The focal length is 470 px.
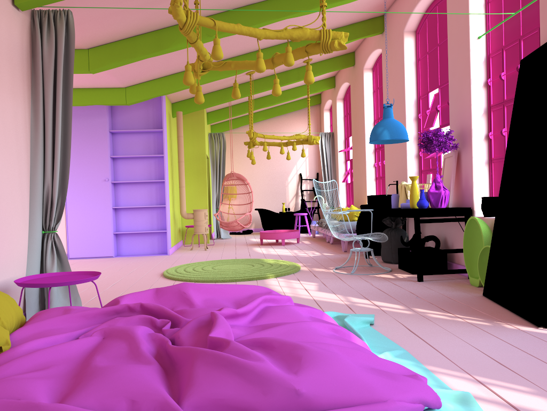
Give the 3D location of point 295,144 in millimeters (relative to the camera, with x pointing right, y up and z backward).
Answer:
(449, 1373, -9840)

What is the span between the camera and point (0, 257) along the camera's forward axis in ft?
11.7

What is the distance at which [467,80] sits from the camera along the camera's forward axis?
5428 mm

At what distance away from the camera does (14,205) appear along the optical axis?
151 inches

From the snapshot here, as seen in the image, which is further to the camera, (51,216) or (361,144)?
(361,144)

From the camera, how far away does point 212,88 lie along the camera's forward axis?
9.73 metres

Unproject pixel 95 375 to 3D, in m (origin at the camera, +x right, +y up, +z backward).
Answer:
(-0.59, -0.55, -1.58)

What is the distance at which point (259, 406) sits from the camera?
1.52 meters

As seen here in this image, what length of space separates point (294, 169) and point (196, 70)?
9.58 meters

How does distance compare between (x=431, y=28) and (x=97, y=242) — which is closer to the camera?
(x=431, y=28)

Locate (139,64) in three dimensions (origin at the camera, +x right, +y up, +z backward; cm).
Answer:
(-199, 218, -705)

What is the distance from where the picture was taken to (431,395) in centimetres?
187

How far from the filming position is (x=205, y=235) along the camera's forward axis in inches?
376

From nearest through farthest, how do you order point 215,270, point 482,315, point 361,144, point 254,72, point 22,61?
point 482,315 → point 22,61 → point 215,270 → point 254,72 → point 361,144

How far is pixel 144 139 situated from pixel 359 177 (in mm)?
4544

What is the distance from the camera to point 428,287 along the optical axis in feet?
16.3

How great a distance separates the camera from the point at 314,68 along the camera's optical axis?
10.2 meters

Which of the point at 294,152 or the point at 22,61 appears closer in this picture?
the point at 22,61

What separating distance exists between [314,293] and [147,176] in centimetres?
524

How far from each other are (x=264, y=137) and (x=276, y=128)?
503 centimetres

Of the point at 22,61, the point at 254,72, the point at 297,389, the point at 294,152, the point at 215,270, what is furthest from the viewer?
the point at 294,152

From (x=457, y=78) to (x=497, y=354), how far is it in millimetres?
3818

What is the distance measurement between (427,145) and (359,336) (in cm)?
319
